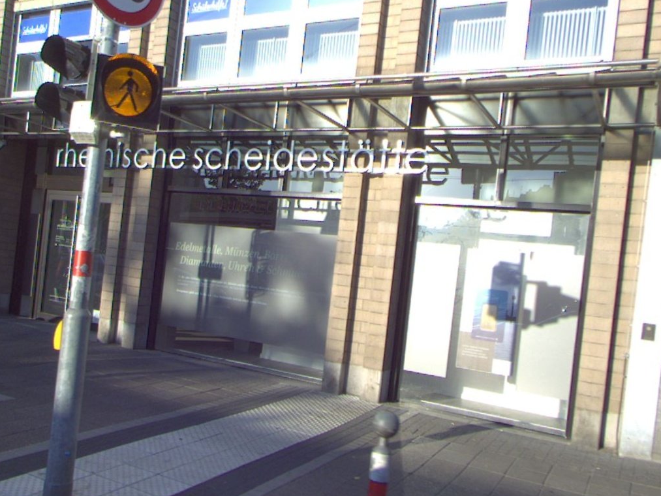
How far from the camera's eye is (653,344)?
6.23 metres

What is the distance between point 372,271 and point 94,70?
14.9 feet

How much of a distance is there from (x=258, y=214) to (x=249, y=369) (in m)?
10.3

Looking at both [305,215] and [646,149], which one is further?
[305,215]

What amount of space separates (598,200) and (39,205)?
9.54m

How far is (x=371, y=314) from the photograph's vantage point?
7.47 m

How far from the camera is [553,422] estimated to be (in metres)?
7.85

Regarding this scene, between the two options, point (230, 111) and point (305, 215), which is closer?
point (230, 111)

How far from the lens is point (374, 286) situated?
24.4 feet

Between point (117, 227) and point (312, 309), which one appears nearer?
point (312, 309)

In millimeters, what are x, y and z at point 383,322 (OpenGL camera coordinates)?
(583, -812, -7380)

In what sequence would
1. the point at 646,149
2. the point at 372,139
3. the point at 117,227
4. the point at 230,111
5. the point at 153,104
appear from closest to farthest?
1. the point at 153,104
2. the point at 646,149
3. the point at 230,111
4. the point at 372,139
5. the point at 117,227

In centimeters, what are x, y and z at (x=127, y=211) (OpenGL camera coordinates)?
(-301, 52, -932)

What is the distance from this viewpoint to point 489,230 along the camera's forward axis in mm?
8505

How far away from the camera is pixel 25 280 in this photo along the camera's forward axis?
11.5 m

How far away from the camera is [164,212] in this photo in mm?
9246

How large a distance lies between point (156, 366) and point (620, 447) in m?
5.22

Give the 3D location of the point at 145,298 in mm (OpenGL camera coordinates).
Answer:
(-2686, -709, -9118)

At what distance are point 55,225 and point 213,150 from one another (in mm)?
3975

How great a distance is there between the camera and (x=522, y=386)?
23.2ft

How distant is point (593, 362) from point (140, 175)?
626 cm

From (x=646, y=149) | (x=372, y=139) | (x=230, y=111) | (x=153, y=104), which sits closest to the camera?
(x=153, y=104)

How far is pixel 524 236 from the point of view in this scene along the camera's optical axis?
8300mm
